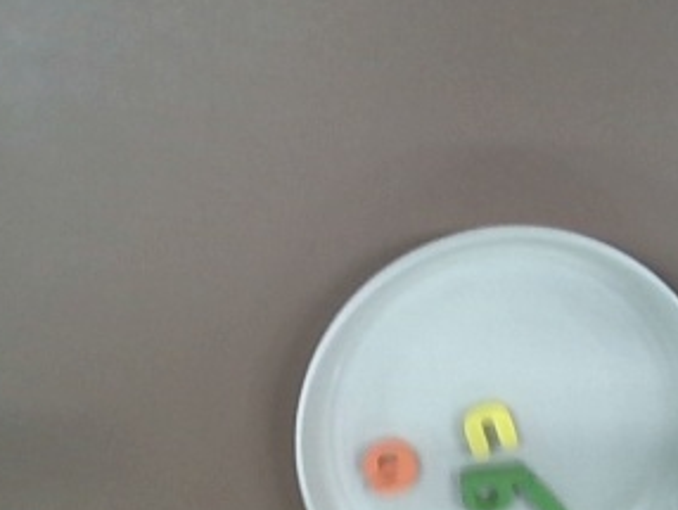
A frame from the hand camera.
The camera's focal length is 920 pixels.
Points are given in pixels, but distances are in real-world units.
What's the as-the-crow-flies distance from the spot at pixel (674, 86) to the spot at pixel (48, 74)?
28.1 centimeters

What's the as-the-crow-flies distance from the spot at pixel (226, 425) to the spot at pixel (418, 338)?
10.2 centimeters

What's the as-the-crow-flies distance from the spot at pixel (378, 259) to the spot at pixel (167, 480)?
14.9 centimeters

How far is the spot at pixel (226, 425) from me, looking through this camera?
44.2 centimeters

